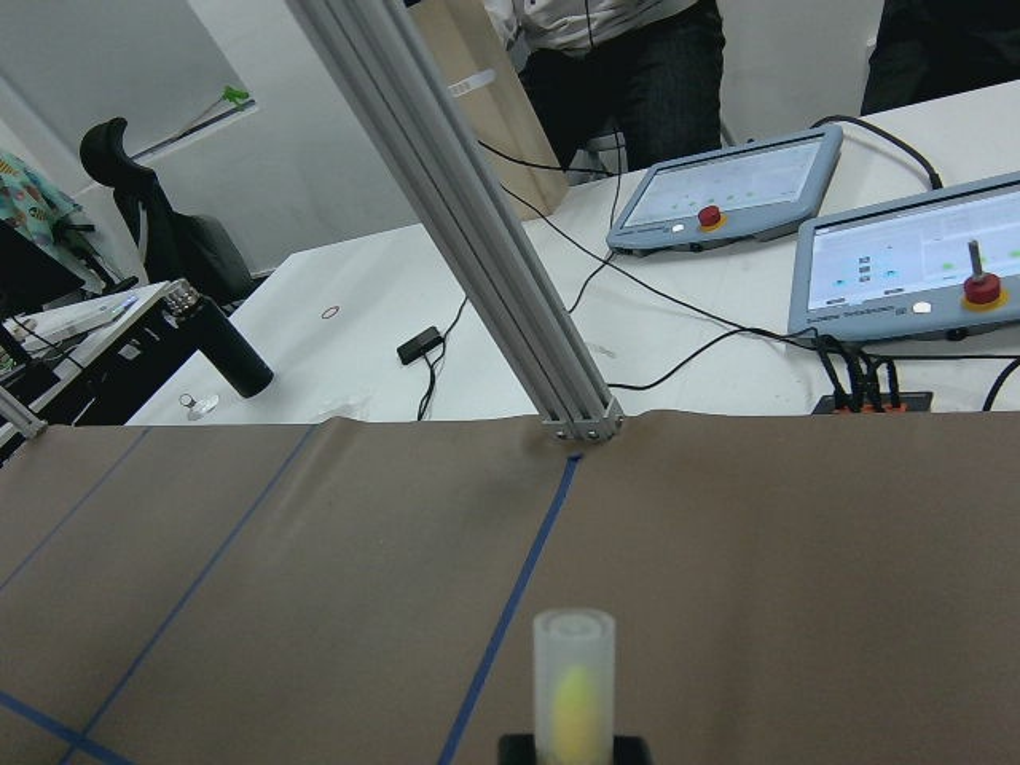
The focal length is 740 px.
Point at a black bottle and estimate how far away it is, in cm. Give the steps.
Pixel: (200, 317)
Edges: (171, 284), (260, 390)
Apparent size = √((260 − 171)² + (390 − 284)²) = 138 px
Real size ≈ 23.2 cm
Depth = focal length × real size / apparent size = 740 × 23.2 / 138 = 124.4 cm
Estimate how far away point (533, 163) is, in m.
1.264
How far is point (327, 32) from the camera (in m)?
0.462
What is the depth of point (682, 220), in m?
1.022
